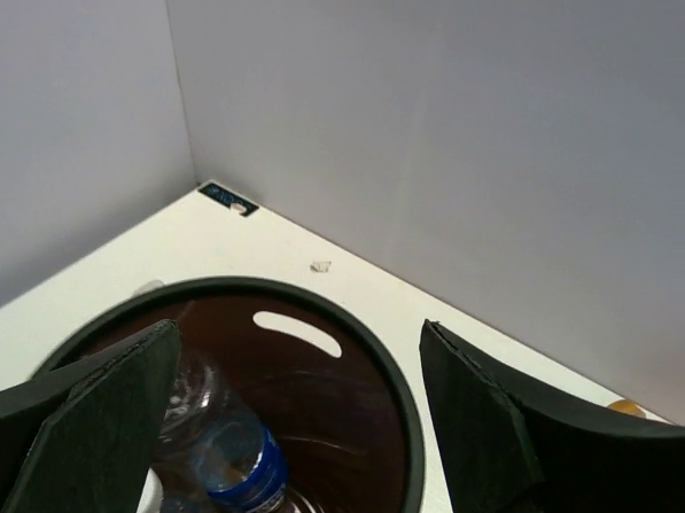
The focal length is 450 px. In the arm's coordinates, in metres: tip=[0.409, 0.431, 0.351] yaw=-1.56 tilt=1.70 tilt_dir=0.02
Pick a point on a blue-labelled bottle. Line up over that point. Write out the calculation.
Blue-labelled bottle: at (243, 465)
Where the gripper would land: below the image
Error right in the image ≈ -0.036 m
Error up in the image ≈ 0.034 m
Image right, in the arm's axes = (cos(yaw), sin(yaw)) = (cos(-1.56), sin(-1.56)) = (0.011, -1.000)
Image up, in the arm's axes = (-sin(yaw), cos(yaw)) = (1.000, 0.011)
Move = error right × image right + error up × image up = -0.036 × (0.011, -1.000) + 0.034 × (1.000, 0.011) = (0.034, 0.036) m
Target = tip + move = (0.409, 0.431) + (0.034, 0.036) = (0.443, 0.467) m
Distance to move = √(0.034² + 0.036²) = 0.050 m
Already lined up (within 0.02 m)? 0.050 ≥ 0.02, so no
